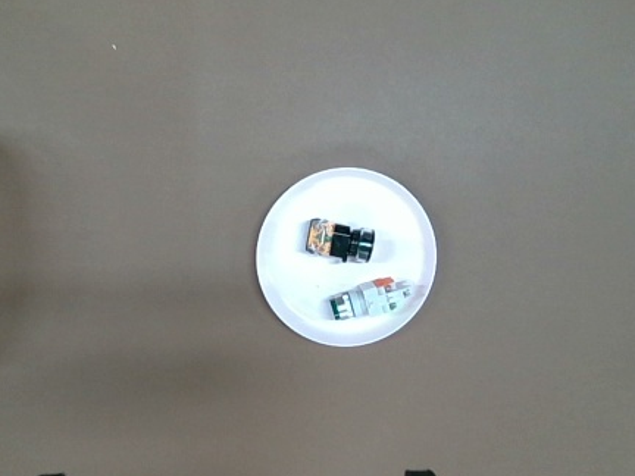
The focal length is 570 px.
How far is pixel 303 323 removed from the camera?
0.600m

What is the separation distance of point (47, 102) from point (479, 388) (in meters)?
0.552

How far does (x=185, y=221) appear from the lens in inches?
23.46

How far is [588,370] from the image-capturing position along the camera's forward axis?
631mm

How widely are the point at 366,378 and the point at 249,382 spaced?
0.422 feet

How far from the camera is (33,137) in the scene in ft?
1.906

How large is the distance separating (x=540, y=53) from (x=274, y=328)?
0.392 m

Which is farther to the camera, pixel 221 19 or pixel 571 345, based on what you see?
pixel 571 345

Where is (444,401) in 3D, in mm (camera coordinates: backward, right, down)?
(-625, 139, 180)

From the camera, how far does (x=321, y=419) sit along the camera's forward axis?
24.35 inches

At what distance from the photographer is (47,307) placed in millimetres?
594

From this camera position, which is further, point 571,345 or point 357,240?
point 571,345

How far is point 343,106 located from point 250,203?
0.138 metres

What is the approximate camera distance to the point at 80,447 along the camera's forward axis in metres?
0.606

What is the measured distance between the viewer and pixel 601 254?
622mm

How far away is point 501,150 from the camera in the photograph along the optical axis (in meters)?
0.609

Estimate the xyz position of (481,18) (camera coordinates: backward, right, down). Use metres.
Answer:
(-0.598, 0.163, -0.220)

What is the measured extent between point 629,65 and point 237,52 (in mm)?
398

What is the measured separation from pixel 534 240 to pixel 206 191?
34.9 centimetres

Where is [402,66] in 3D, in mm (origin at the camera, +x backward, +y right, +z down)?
(-597, 85, -173)
